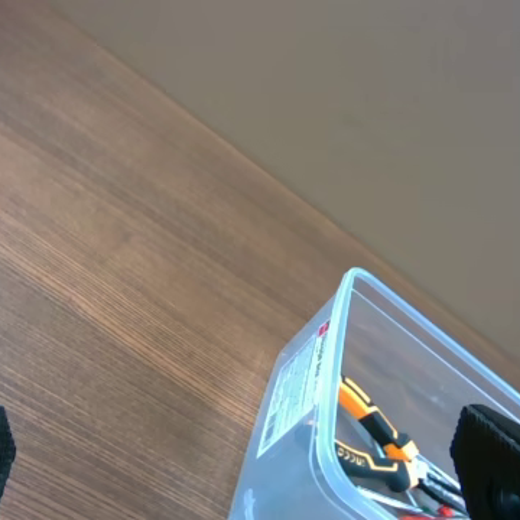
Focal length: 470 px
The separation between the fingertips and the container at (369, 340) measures 269 millimeters.
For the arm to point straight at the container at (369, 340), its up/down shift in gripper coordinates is 131 millimeters down.
